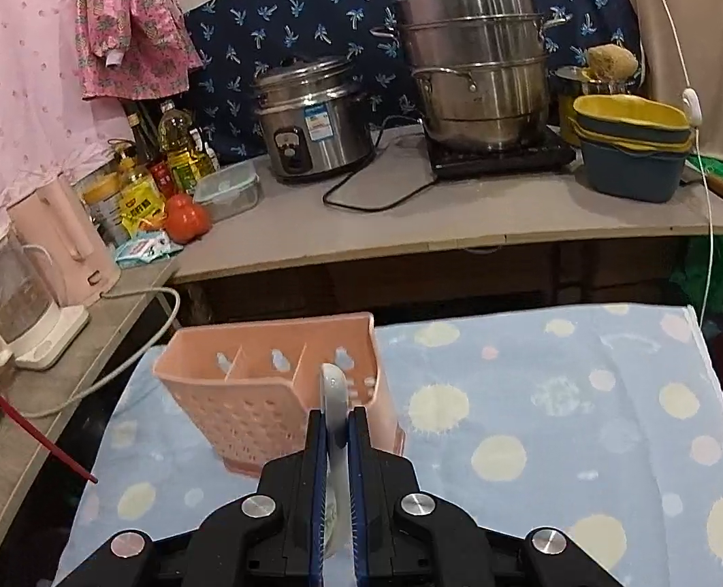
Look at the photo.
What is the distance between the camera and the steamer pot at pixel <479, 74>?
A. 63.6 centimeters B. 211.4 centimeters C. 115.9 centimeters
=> A. 63.6 centimeters
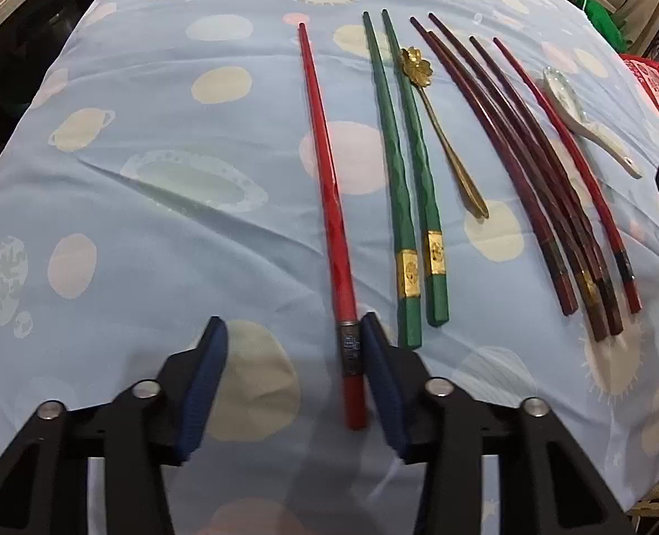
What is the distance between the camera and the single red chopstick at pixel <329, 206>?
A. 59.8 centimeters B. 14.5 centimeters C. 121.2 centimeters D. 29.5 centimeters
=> B. 14.5 centimeters
